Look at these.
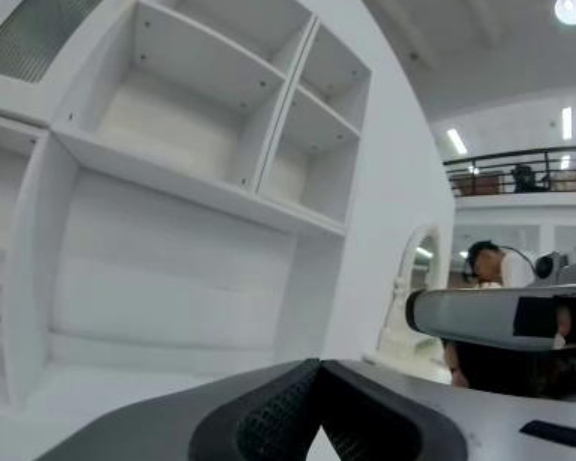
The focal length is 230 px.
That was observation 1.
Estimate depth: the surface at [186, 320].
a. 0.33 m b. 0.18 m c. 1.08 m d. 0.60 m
d. 0.60 m

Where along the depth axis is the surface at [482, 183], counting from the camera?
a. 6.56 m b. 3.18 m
b. 3.18 m

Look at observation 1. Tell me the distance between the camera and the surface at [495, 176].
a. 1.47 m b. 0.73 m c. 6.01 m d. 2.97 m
d. 2.97 m

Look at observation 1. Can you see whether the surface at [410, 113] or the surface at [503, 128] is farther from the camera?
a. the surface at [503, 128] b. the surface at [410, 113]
a. the surface at [503, 128]

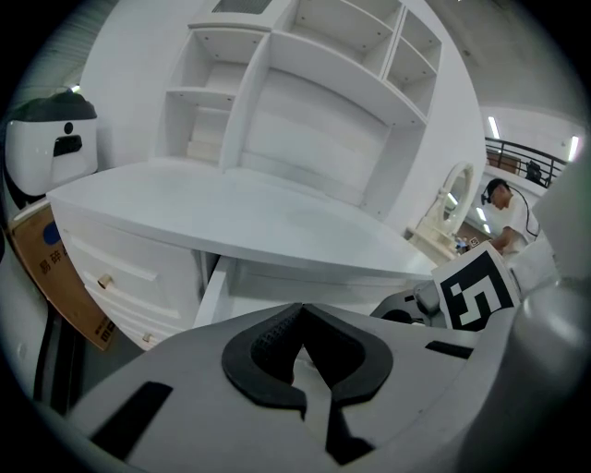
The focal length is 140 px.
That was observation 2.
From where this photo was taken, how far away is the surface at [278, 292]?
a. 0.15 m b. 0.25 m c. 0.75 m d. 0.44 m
b. 0.25 m

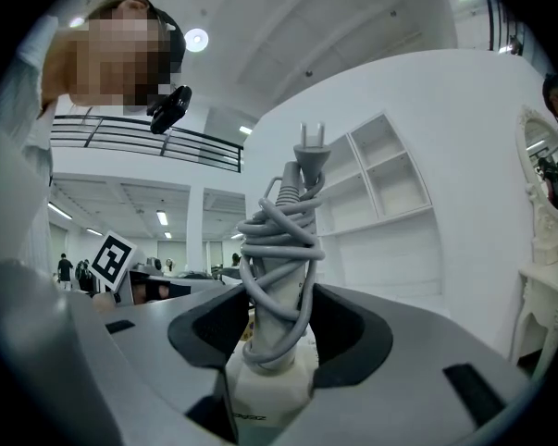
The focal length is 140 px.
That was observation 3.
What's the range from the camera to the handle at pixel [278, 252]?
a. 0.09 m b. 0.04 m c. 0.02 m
a. 0.09 m

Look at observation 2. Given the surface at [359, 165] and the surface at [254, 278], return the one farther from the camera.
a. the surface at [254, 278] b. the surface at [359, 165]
b. the surface at [359, 165]

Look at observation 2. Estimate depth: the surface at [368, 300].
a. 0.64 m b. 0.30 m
b. 0.30 m

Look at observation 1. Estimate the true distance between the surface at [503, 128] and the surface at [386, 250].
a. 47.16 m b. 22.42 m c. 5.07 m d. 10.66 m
c. 5.07 m

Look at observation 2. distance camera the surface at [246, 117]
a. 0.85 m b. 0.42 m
b. 0.42 m

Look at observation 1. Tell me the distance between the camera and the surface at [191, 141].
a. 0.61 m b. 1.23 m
a. 0.61 m

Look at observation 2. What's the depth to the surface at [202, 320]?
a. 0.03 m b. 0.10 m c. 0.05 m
b. 0.10 m

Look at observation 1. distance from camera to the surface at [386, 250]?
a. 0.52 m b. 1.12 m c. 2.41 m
b. 1.12 m

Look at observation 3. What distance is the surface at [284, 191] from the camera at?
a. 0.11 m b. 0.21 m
a. 0.11 m

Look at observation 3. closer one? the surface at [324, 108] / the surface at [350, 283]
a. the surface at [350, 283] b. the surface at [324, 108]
a. the surface at [350, 283]

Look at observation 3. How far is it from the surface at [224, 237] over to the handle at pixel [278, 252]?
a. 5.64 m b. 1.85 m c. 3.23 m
a. 5.64 m

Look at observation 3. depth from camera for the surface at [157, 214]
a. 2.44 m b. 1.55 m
a. 2.44 m

